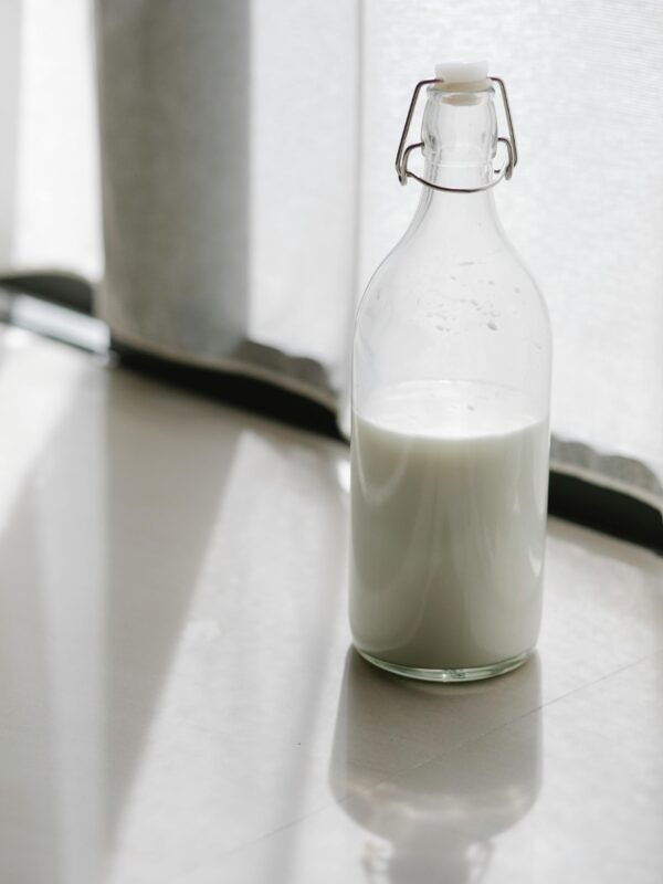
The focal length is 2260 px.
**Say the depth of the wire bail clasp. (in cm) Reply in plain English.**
Measured from the camera, the wire bail clasp is 109.4 cm away.

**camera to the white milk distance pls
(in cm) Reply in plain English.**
From the lens, the white milk is about 109.5 cm away.

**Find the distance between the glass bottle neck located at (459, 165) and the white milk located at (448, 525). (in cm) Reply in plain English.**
The 3D distance between the glass bottle neck located at (459, 165) and the white milk located at (448, 525) comes to 17.3 cm.

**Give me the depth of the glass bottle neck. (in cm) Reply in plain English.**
Measured from the camera, the glass bottle neck is 107.4 cm away.

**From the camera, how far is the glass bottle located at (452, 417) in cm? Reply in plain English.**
The distance from the camera to the glass bottle located at (452, 417) is 110.1 cm.

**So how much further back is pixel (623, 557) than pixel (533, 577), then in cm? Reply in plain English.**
The depth gap between pixel (533, 577) and the farther pixel (623, 557) is 17.1 cm.

